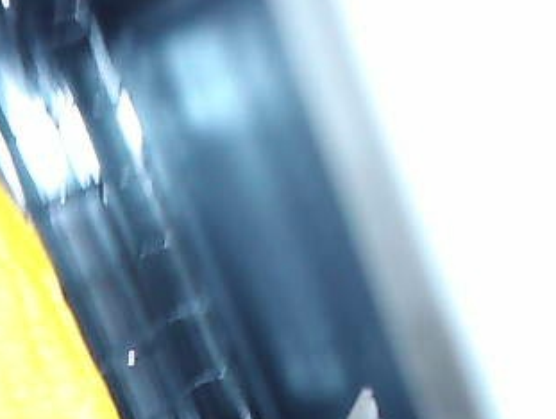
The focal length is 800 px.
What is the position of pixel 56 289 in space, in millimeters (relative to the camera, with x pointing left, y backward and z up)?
(51, -180, -18)

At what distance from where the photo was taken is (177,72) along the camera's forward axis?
0.32 metres

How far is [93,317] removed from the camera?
283 mm

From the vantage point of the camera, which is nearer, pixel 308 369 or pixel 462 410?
pixel 462 410

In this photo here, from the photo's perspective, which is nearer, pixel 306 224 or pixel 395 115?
pixel 395 115

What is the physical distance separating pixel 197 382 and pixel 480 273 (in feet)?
0.65

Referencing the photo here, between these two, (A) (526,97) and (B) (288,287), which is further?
(B) (288,287)

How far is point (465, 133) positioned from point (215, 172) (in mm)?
197

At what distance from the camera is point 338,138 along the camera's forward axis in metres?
0.14

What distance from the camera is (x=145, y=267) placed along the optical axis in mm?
310

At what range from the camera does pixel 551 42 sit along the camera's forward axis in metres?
0.14

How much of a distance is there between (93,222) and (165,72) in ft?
0.22

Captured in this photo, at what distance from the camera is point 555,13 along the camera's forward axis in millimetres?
138

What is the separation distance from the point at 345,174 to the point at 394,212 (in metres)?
0.01

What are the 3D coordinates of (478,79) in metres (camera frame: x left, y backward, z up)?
(-0.031, -0.136, 0.020)

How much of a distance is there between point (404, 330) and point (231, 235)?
193 mm

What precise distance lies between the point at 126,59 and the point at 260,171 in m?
0.07

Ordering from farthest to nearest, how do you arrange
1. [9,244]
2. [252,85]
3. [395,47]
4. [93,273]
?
[252,85], [93,273], [9,244], [395,47]

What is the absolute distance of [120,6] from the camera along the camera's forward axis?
30.8 cm

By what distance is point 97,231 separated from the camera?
29.6cm

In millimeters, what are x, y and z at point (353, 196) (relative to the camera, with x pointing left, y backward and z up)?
(-12, -139, 2)

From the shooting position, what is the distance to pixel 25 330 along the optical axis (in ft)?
0.56

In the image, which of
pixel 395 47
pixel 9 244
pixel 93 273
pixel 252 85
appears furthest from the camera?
pixel 252 85
